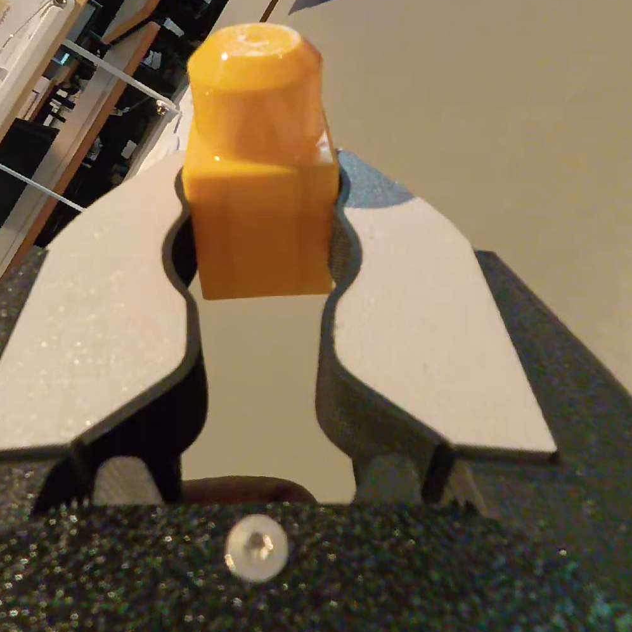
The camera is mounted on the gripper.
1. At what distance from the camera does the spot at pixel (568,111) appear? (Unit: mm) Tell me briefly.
From the viewpoint of this photo, the spot at pixel (568,111) is 182 mm away.
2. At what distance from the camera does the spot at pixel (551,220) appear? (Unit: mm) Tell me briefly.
From the viewpoint of this photo, the spot at pixel (551,220) is 175 mm away.
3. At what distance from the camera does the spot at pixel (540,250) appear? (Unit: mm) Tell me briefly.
From the viewpoint of this photo, the spot at pixel (540,250) is 175 mm away.
